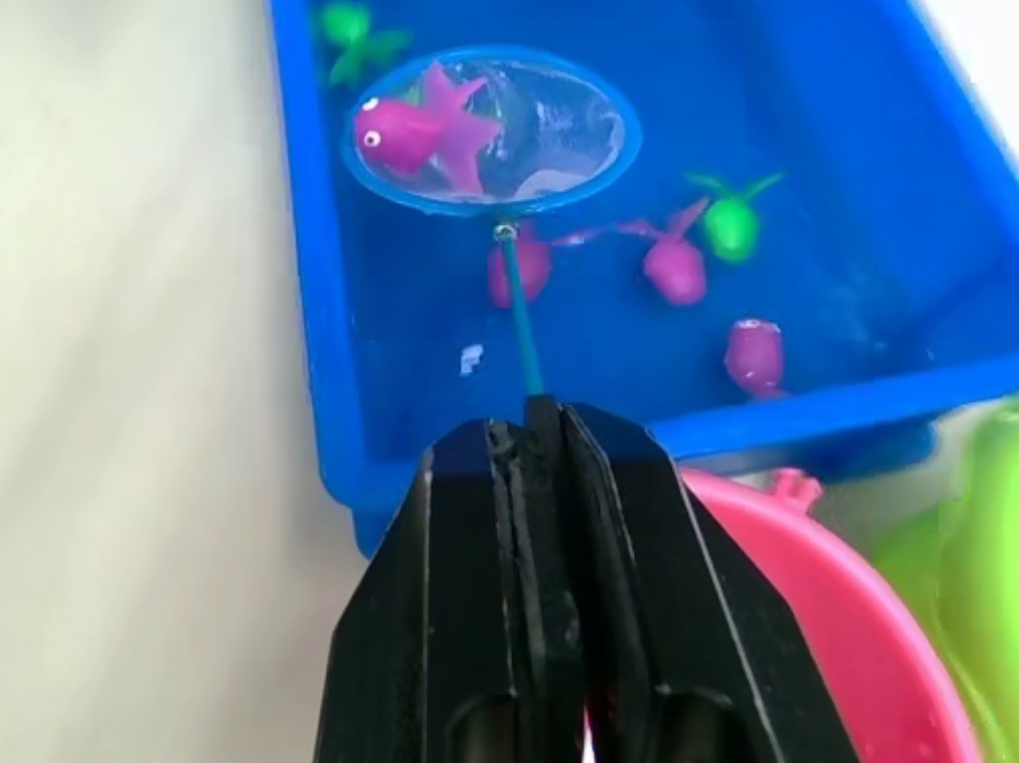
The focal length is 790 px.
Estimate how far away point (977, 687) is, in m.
0.169
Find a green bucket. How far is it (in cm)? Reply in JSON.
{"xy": [1013, 572], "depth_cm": 16.5}
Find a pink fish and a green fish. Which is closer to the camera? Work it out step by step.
Pink fish: at (399, 135), depth ≈ 20.5 cm
Green fish: at (341, 21), depth ≈ 31.2 cm
Compare the depths: 20.5 < 31.2
Answer: pink fish
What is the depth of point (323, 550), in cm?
23.8
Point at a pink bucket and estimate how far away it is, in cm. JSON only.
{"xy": [893, 689], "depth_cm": 16.1}
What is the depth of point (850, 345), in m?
0.258
